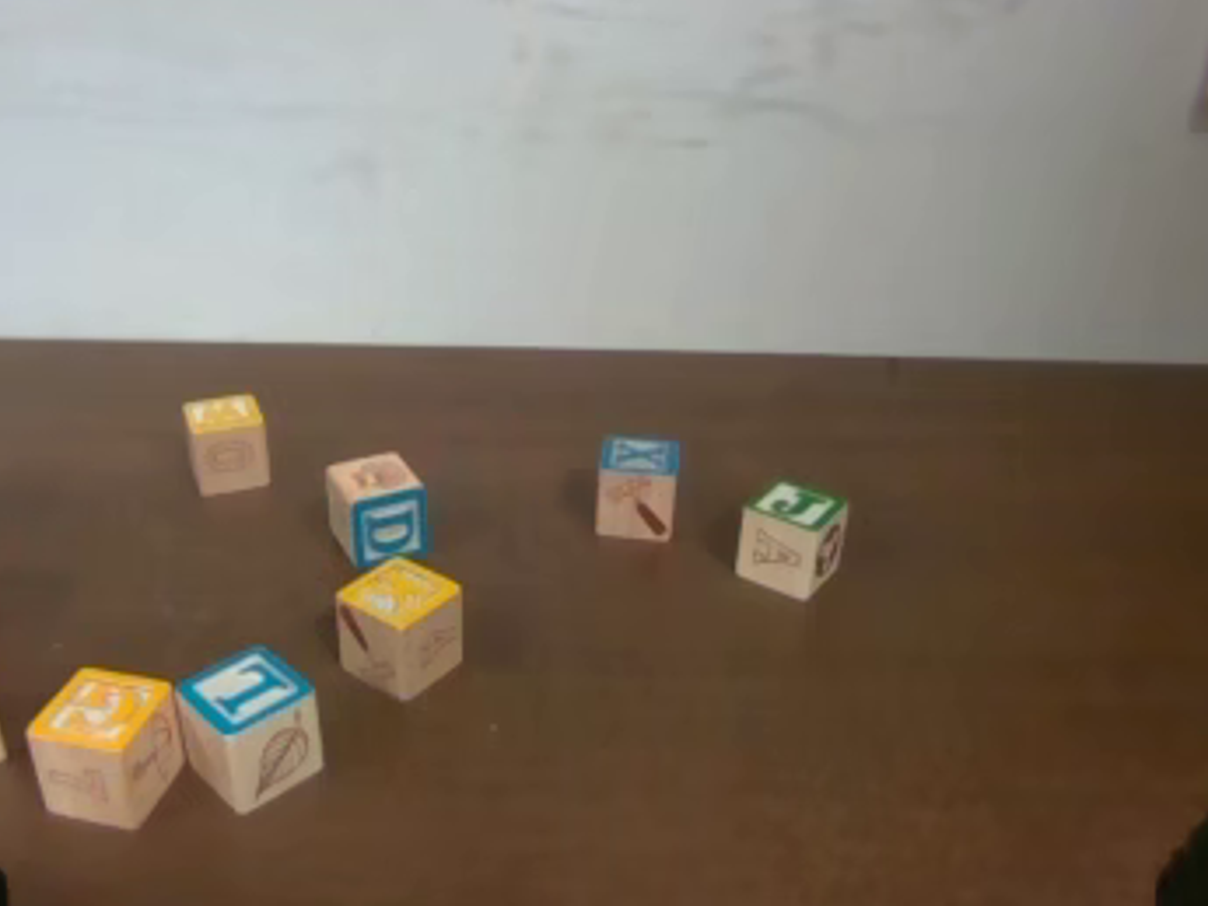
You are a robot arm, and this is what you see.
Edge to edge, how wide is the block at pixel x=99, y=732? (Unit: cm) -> 4.4 cm
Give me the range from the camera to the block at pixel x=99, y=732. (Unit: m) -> 0.319 m
